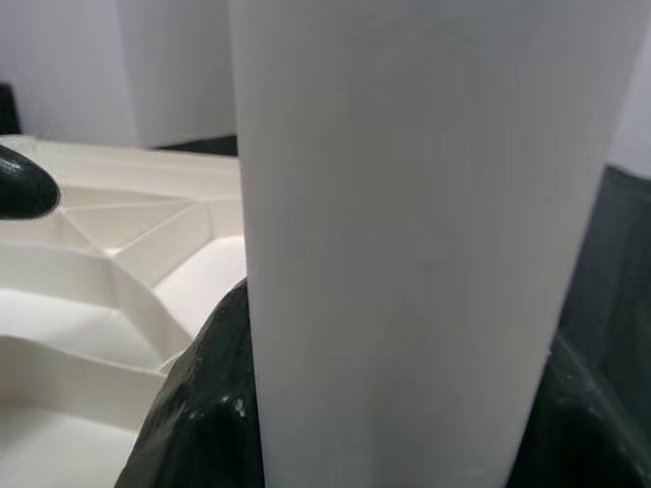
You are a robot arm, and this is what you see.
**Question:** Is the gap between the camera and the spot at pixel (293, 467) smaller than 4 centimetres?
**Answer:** No

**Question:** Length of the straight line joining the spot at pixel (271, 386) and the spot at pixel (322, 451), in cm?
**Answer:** 1.1 centimetres

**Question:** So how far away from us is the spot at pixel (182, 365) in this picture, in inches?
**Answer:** 2.5 inches

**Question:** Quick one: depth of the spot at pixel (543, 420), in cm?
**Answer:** 5.7 centimetres

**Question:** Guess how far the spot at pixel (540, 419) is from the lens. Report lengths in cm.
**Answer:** 5.7 centimetres

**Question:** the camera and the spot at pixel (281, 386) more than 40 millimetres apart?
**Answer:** Yes

